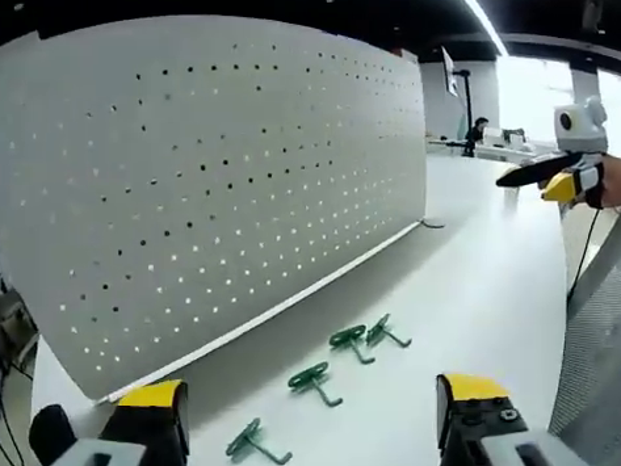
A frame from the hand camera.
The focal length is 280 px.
Q: Need to know the nearer one: the spot at pixel 477,91 or the spot at pixel 310,97.
a) the spot at pixel 310,97 b) the spot at pixel 477,91
A: a
Q: How far does the spot at pixel 191,317 lie from the point of view of this shot?
a) 0.149 metres b) 0.274 metres
A: b
Q: In this picture, how far from the camera is the spot at pixel 100,235?
a) 0.373 metres b) 1.357 metres c) 0.196 metres d) 0.711 metres
A: c
Q: i need the depth for the spot at pixel 197,432
a) 0.190 metres b) 0.135 metres
A: a
Q: How far from the spot at pixel 310,97 is the spot at pixel 100,235?
a) 0.092 metres b) 0.135 metres c) 0.196 metres d) 0.285 metres
A: d
Q: How far back from the lens is the spot at pixel 490,151?
a) 2.993 metres b) 1.399 metres c) 6.403 metres d) 13.696 metres
A: a
Q: Estimate the distance that separates the spot at pixel 248,214 and the spot at pixel 490,151.
a) 1.806 metres b) 3.782 metres c) 7.921 metres
A: b
